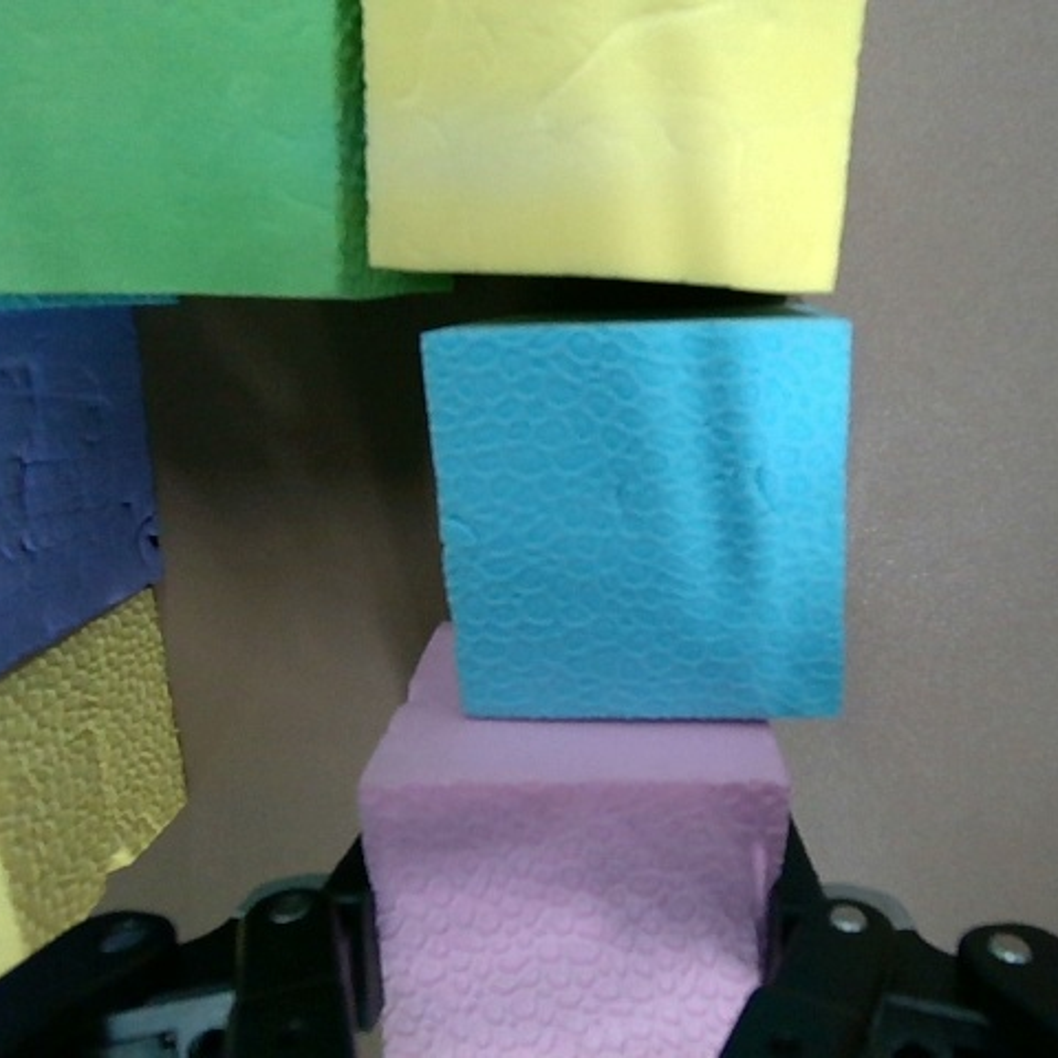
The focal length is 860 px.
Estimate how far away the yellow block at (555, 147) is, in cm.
11.1
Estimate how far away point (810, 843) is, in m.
0.20
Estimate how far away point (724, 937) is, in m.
0.12
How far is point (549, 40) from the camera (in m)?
0.11
